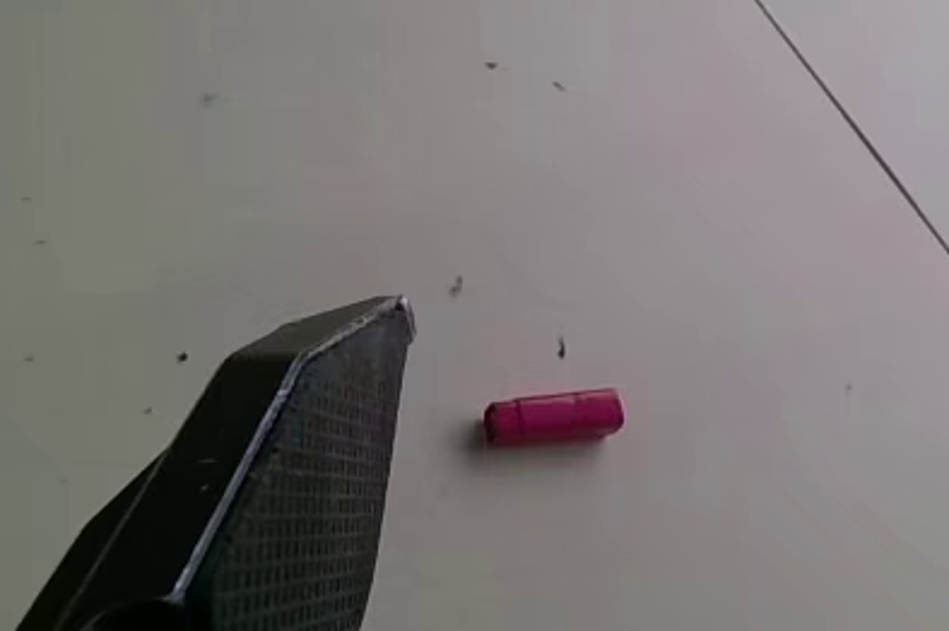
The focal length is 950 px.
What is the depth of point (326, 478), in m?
0.078
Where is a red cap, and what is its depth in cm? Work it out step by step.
Pixel: (591, 415)
Edge pixels: (484, 426), (623, 411)
Apparent size = √((623 - 484)² + (426 - 411)²) = 140 px
Actual size ≈ 3.4 cm
Depth = focal length · actual size / apparent size = 950 · 3.4 / 140 = 23.1 cm
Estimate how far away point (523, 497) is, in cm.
21.2
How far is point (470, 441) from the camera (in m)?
0.213
